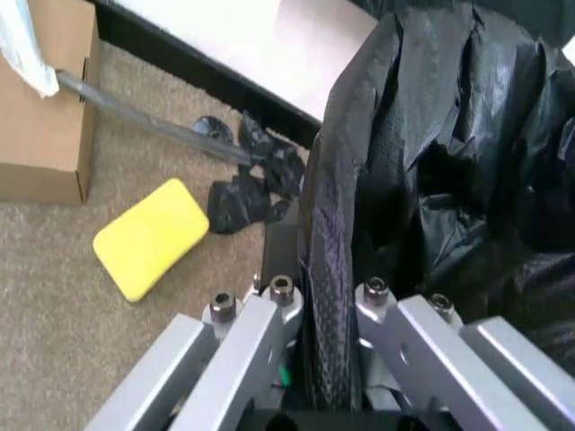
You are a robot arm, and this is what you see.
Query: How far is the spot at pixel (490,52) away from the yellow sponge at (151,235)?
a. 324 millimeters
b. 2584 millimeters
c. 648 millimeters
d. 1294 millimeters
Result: a.
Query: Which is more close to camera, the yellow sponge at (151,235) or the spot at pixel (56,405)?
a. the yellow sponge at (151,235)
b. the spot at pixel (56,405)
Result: b.
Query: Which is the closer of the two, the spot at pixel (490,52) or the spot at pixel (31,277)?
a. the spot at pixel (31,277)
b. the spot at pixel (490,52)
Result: b.
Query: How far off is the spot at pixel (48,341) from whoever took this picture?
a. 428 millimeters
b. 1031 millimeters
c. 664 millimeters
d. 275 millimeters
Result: d.
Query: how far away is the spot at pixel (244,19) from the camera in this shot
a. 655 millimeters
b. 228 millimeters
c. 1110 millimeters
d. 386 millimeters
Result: d.
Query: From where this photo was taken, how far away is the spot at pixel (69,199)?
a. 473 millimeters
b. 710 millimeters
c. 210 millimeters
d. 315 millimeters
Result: d.
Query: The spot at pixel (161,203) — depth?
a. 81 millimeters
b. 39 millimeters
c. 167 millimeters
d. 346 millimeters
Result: d.
